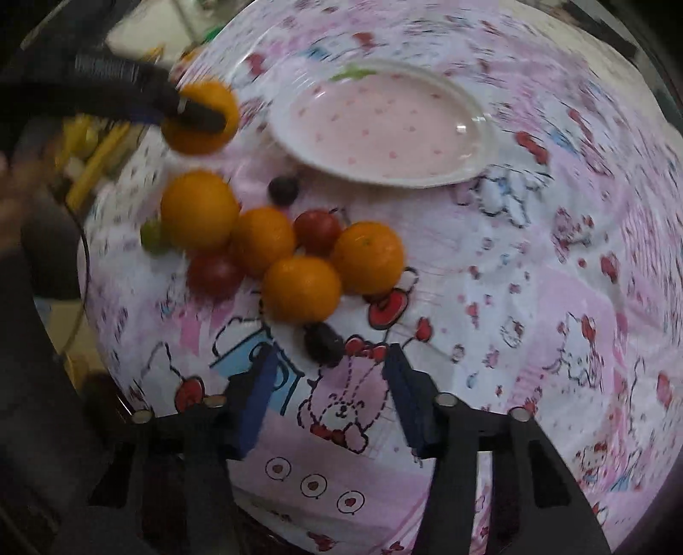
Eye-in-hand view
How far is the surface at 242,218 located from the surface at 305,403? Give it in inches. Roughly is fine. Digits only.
5
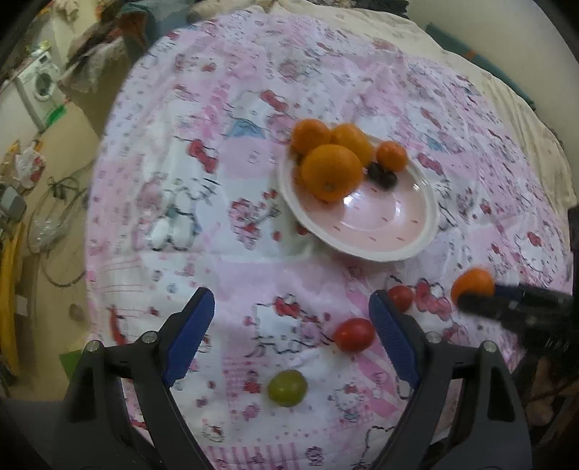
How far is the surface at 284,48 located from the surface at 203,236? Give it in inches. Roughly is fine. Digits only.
18
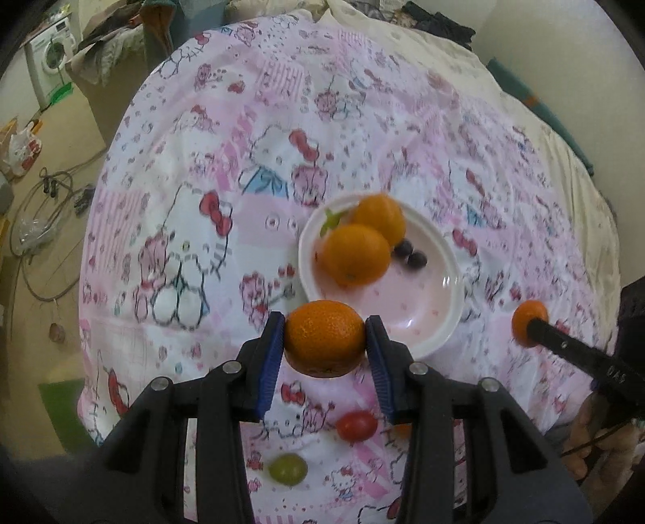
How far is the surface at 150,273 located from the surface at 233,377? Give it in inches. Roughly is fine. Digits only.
7
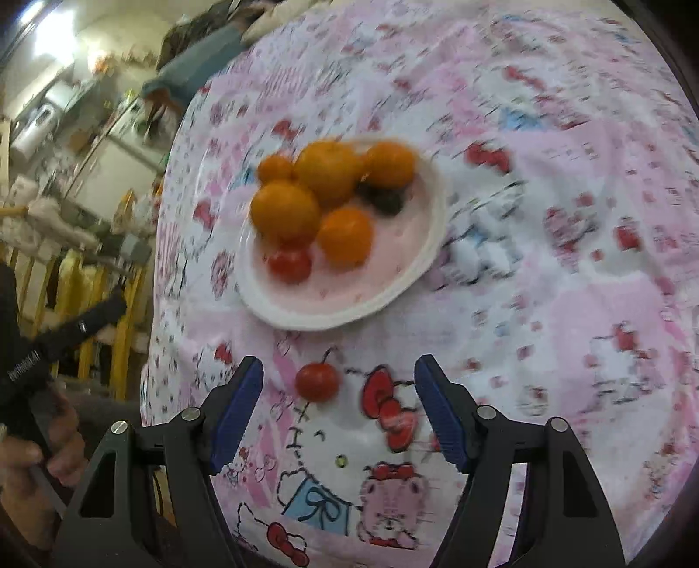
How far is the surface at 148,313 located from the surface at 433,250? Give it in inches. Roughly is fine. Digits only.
66
